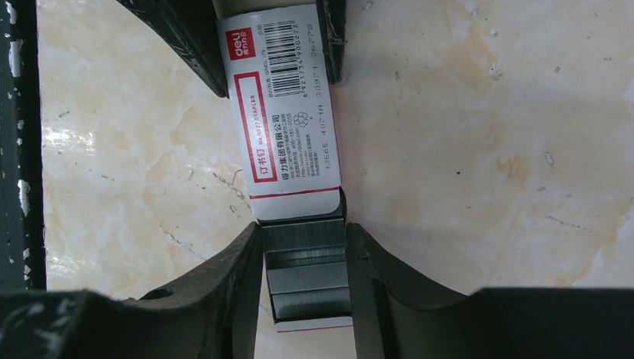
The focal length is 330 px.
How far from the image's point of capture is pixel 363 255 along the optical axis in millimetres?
100

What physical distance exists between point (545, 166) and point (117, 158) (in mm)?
186

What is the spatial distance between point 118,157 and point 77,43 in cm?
5.0

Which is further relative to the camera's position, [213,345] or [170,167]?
[170,167]

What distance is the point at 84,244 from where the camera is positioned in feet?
0.54

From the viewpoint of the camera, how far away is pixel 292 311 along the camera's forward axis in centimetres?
15.3

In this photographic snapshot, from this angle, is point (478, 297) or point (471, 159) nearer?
point (478, 297)

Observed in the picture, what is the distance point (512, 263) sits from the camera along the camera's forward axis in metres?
0.15

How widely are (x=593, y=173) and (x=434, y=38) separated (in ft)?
0.28

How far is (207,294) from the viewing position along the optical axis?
0.231ft

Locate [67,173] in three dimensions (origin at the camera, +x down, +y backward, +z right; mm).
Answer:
(-3, -155, -117)

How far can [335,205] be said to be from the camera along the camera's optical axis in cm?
13.6

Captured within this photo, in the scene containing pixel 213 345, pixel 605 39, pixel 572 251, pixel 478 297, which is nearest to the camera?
pixel 478 297

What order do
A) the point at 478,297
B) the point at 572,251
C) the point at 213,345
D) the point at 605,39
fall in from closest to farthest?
the point at 478,297, the point at 213,345, the point at 605,39, the point at 572,251

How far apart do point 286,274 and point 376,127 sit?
0.07 m

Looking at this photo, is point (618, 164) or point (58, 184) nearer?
point (618, 164)

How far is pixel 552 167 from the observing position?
0.447 feet

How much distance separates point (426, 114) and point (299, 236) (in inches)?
2.87

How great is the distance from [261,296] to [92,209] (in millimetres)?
92

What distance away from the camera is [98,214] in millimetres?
159

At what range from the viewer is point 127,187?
0.15 meters

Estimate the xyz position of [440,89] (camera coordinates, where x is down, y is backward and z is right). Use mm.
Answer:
(-36, -132, 49)

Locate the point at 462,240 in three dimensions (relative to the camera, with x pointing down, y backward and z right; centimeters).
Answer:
(2.8, -14.8, 6.5)
